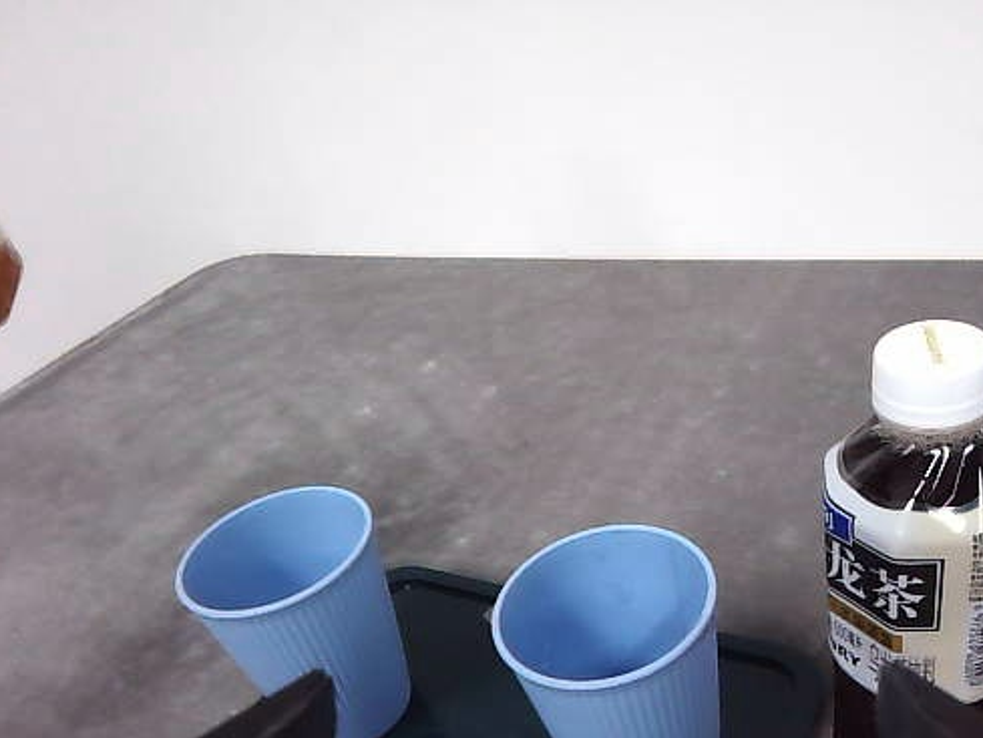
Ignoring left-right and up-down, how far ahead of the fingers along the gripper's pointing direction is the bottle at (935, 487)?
Approx. 11.7 cm.
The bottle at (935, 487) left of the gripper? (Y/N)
N.
